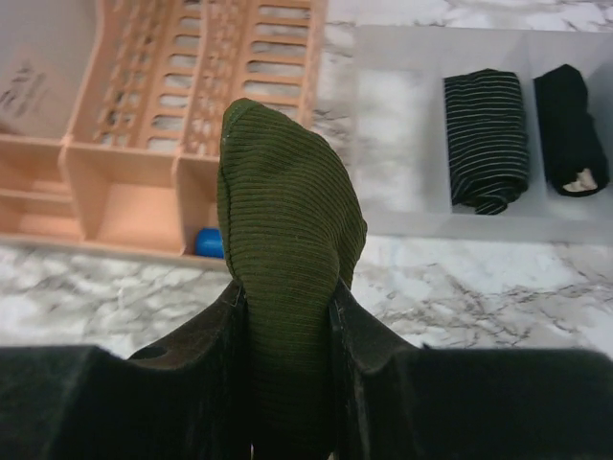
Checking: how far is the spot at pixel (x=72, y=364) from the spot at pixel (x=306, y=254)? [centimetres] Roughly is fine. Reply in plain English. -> Measured point to point, the spot at pixel (x=72, y=364) and the spot at pixel (x=306, y=254) are 8 centimetres apart.
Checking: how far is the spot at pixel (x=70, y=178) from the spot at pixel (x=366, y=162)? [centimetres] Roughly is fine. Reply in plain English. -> Measured point to point, the spot at pixel (x=70, y=178) and the spot at pixel (x=366, y=162) are 24 centimetres apart.
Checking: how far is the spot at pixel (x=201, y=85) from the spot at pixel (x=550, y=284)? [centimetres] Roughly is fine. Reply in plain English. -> Measured point to point, the spot at pixel (x=201, y=85) and the spot at pixel (x=550, y=284) are 33 centimetres apart.
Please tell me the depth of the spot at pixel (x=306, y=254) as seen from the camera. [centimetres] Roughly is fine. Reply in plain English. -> The distance between the lens and the spot at pixel (x=306, y=254) is 12 centimetres.
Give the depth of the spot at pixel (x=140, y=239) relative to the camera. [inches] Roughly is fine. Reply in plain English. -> Measured from the camera, the spot at pixel (x=140, y=239) is 12 inches away.
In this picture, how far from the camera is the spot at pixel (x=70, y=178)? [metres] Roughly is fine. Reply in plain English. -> The range from the camera to the spot at pixel (x=70, y=178) is 0.26 metres.
